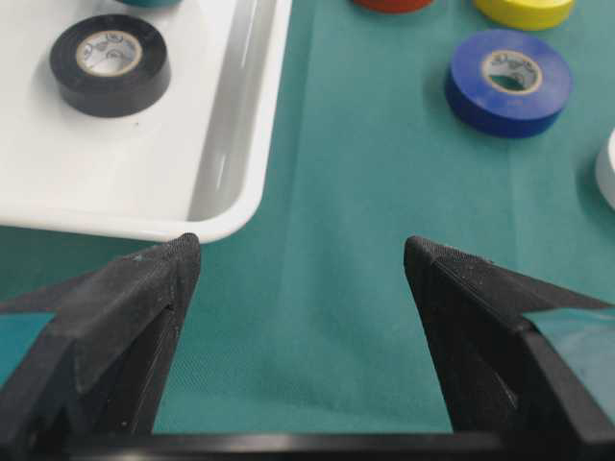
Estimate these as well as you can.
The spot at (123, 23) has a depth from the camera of 14 in.
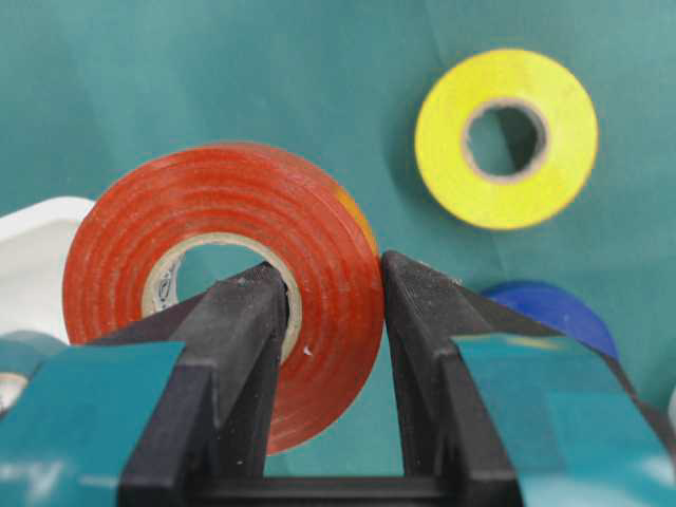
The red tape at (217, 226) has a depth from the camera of 6 in.
